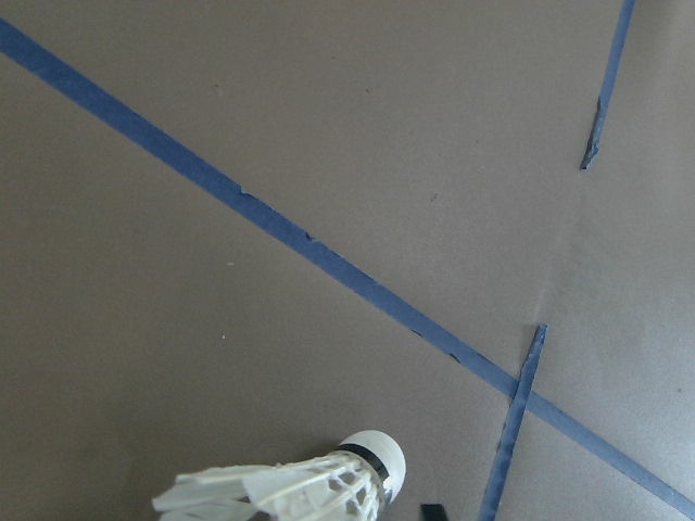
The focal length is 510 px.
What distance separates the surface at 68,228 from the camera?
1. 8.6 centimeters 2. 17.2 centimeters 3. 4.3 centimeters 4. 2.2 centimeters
2.
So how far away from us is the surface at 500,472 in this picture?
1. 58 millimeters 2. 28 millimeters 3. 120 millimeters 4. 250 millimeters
4.
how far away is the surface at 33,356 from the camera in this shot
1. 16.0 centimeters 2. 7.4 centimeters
1.
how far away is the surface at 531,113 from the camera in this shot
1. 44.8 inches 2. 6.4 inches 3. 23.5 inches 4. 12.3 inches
4.
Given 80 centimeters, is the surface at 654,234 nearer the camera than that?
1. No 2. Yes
2.
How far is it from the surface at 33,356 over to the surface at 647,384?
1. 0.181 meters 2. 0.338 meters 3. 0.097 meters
2.
